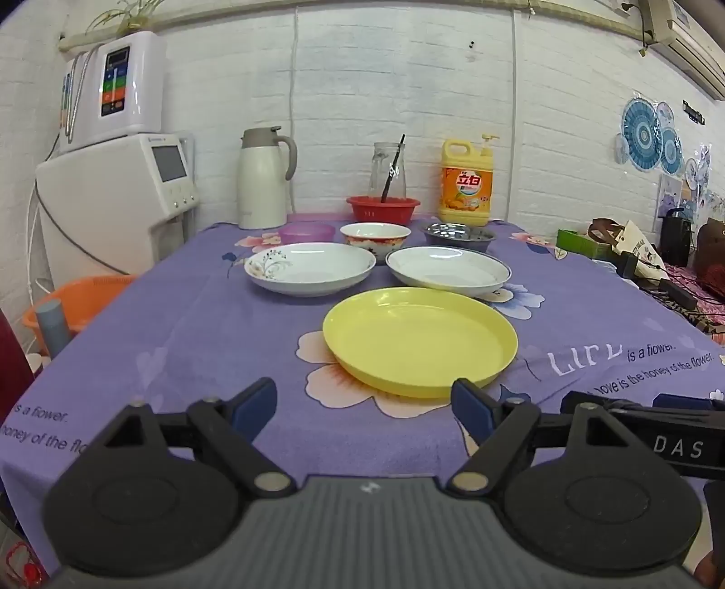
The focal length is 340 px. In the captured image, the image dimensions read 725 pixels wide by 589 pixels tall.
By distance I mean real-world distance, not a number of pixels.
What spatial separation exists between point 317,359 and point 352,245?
10.26 inches

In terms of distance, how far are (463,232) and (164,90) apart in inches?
36.09

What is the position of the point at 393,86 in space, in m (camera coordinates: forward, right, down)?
(0.804, 0.052, -0.600)

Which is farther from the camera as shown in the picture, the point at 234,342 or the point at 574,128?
the point at 574,128

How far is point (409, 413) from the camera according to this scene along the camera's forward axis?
0.751 ft

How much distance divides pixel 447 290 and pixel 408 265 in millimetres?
124

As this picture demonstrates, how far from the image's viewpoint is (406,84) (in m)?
0.806

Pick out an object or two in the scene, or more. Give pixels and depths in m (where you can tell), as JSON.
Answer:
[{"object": "yellow plate", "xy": [419, 340], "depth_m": 0.319}, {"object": "purple bowl", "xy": [306, 232]}, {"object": "table", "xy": [190, 326], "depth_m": 0.325}, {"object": "white plate", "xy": [449, 271], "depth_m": 0.490}, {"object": "floral plate", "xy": [311, 267], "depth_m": 0.491}]

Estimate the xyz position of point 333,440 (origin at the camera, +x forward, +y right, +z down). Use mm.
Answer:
(204, -26, 89)

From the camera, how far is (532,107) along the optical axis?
33.92 inches

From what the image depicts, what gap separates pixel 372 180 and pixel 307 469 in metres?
0.708

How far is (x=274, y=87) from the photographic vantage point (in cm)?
76.0

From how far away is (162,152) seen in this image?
0.647 metres

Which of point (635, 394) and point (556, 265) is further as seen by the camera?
point (556, 265)

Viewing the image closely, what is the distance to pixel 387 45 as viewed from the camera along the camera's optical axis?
2.455ft

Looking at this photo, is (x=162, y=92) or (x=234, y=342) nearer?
(x=234, y=342)

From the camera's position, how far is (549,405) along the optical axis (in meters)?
0.227

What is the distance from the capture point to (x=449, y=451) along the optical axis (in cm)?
19.6
